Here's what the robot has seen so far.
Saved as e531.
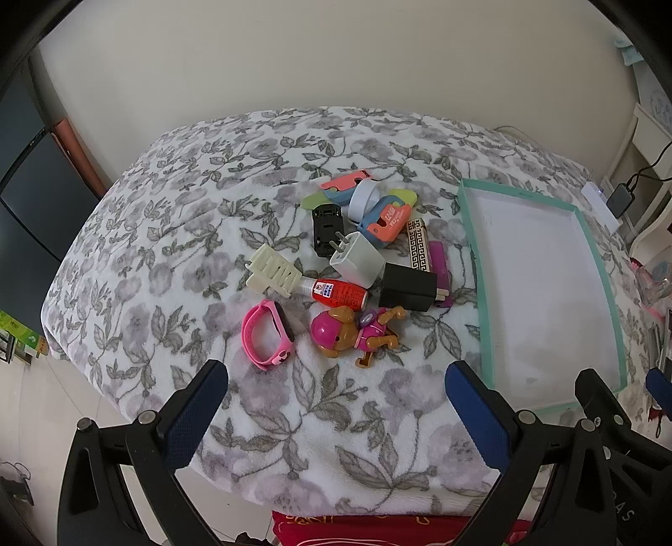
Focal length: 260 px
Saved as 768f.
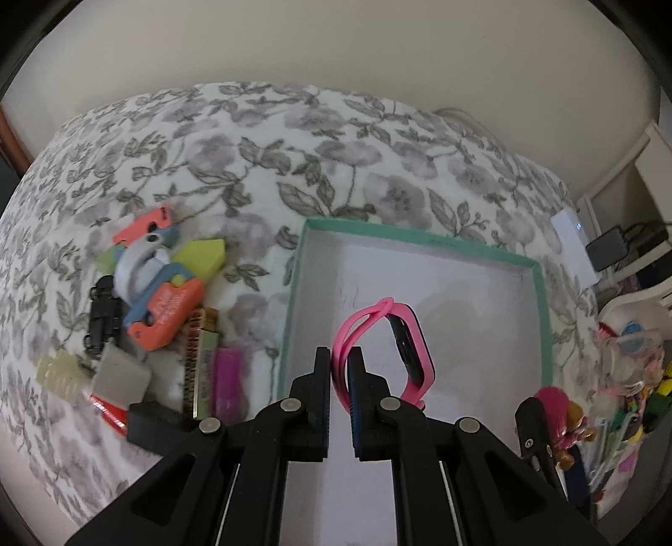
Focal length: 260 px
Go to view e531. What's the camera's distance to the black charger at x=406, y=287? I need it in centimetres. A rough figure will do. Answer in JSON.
{"result_cm": 23}
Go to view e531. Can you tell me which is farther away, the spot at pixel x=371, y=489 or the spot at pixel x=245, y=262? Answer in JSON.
{"result": "spot at pixel x=245, y=262"}
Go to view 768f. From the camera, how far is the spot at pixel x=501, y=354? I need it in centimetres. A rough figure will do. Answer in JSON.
{"result_cm": 19}
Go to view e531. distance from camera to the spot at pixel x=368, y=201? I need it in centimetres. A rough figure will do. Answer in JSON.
{"result_cm": 28}
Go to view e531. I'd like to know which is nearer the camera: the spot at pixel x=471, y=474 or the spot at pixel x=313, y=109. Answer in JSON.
{"result": "spot at pixel x=471, y=474"}
